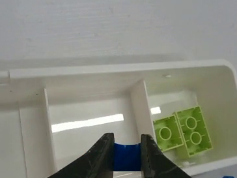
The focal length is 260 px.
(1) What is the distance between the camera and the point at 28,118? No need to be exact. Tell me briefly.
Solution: The distance from the camera to the point at 28,118 is 24 cm.
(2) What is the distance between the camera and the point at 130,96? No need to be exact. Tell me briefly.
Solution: The distance from the camera to the point at 130,96 is 27 cm.
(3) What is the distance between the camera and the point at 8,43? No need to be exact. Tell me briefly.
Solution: The distance from the camera to the point at 8,43 is 25 cm.
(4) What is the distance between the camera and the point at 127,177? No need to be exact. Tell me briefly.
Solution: The distance from the camera to the point at 127,177 is 20 cm.
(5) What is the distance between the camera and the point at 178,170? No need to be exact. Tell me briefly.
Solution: The distance from the camera to the point at 178,170 is 9 cm.
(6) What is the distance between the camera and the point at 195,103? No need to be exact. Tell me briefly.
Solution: The distance from the camera to the point at 195,103 is 29 cm.
